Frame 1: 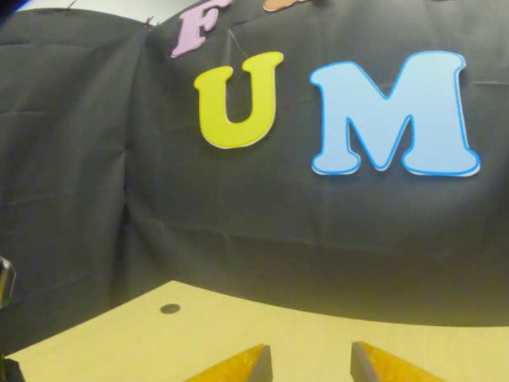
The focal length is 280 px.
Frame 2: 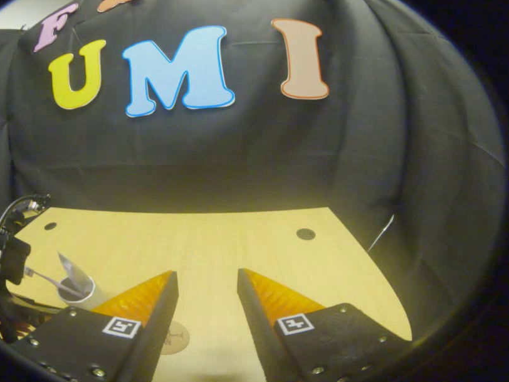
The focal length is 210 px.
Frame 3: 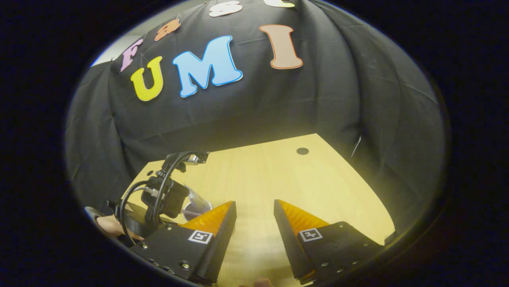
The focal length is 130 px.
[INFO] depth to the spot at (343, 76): 15.7 inches
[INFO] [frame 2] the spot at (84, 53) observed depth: 13.6 inches
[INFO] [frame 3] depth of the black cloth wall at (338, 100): 18.6 inches
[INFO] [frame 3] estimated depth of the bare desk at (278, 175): 16.0 inches
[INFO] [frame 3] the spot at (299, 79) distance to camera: 18.0 inches
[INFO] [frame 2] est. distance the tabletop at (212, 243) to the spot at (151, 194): 11.9 inches
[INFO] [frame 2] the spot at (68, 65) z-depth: 13.6 inches
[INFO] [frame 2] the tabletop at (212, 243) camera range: 18.2 inches
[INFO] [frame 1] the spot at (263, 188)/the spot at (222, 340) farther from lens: The spot at (263, 188)
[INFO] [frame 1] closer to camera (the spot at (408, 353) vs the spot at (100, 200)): The spot at (408, 353)
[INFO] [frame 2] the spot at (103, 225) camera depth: 18.3 inches
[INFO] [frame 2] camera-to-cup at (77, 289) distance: 7.0 inches
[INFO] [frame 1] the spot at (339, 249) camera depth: 20.9 inches
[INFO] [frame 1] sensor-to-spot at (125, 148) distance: 38.4 inches
